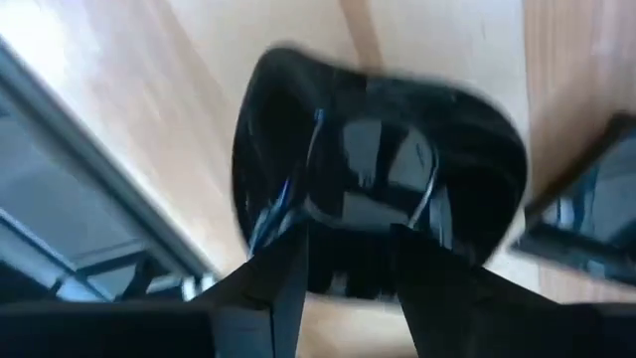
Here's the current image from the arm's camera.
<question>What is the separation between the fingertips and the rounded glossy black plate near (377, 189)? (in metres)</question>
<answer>0.022 metres.</answer>
